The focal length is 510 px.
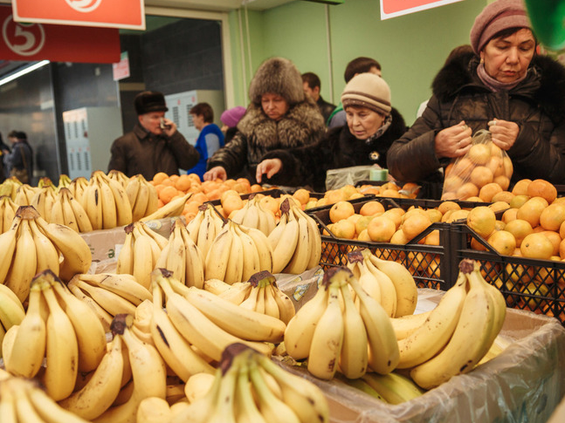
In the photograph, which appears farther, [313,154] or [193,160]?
[193,160]

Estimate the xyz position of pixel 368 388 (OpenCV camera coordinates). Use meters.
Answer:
(0.18, 0.36, 1.02)

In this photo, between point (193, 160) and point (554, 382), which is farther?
point (193, 160)

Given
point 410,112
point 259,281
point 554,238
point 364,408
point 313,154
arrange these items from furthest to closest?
point 410,112 > point 313,154 > point 554,238 > point 259,281 > point 364,408

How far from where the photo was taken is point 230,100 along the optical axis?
7.77m

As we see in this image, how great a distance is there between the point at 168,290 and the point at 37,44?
15.9 feet

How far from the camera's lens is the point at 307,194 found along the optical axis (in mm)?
2768

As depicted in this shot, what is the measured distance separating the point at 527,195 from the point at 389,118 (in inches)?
74.3

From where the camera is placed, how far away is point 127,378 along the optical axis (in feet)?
3.22

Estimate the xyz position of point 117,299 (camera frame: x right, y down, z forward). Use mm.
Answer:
(-423, 226, 1309)

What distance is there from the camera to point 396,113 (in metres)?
3.83

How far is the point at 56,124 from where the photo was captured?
10320mm

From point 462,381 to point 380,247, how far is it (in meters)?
0.82

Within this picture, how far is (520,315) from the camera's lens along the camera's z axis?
4.29ft

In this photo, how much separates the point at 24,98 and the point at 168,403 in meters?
12.9

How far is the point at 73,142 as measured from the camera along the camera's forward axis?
9.22m

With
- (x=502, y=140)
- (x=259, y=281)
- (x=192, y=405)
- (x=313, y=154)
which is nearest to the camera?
(x=192, y=405)

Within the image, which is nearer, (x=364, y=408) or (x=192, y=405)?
(x=192, y=405)

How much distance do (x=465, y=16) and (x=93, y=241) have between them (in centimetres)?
509

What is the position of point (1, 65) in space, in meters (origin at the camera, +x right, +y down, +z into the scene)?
(-6.80, -3.52, 12.58)

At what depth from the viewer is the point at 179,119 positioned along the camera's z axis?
27.2 feet

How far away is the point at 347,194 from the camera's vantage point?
2525 millimetres

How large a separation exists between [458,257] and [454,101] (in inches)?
52.8
